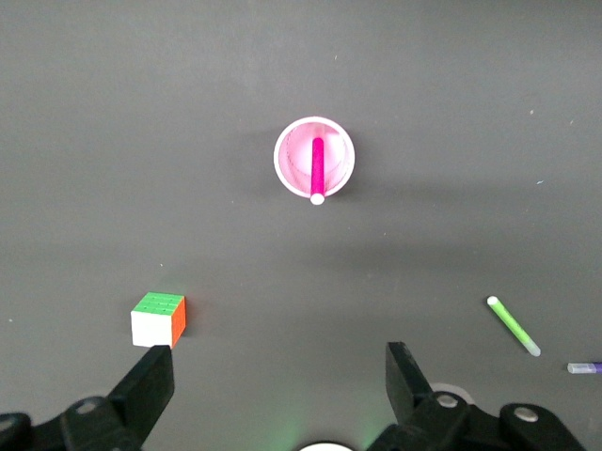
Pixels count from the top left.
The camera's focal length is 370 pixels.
I want to know how far the cube @ (x=154, y=325) is from the camera. Give it in m. Tell me briefly.
Estimated at 0.538 meters.
distance pixel (x=111, y=423) and pixel (x=177, y=348)
Give it in m. Tell me briefly.
I'd say 0.572 meters.
Does the camera see pixel (x=111, y=423) at a greater distance than the marker @ (x=316, y=168)? Write 1 for yes and 0 for no.
0
Checking: how far is the cube @ (x=154, y=325) from pixel (x=545, y=163), in m? Tell me briefly.
Around 0.595 meters.
Calculate the distance from the marker @ (x=316, y=168) to pixel (x=293, y=433). Give it in m. Tell me briefly.
Around 0.518 meters.
Depth to pixel (x=177, y=348), please. Give it in m. Tell me briefly.
0.620 meters or so.
What's the 3D distance pixel (x=390, y=225) to pixel (x=482, y=165), in m? Tell me briefly.
I'd say 0.146 meters.
